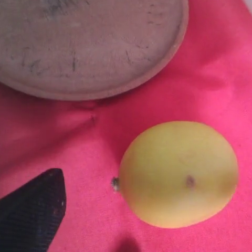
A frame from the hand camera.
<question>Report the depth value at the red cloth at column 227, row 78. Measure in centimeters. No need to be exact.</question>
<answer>18 cm</answer>
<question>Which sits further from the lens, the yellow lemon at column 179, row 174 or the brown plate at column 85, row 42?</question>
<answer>the brown plate</answer>
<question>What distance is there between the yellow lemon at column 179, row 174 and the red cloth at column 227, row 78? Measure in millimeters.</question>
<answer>94 mm</answer>
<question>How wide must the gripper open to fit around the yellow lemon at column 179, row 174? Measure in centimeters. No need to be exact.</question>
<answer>6 cm</answer>
